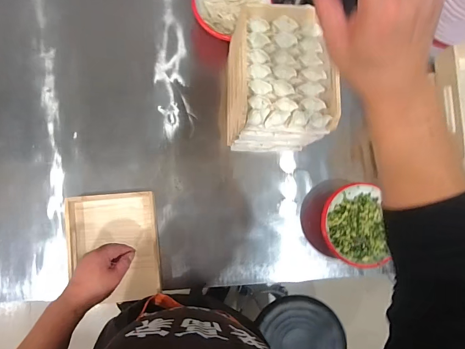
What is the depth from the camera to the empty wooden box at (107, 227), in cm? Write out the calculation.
Edges: (112, 193), (112, 303)
True size parallel to the image plane ≈ 25.4 cm
Size in the image = 303 - 193 = 110 px
Focal length ≈ 310 px
Distance from the camera = focal length * true size / size in the image = 310 * 25.4 / 110 = 71.6 cm
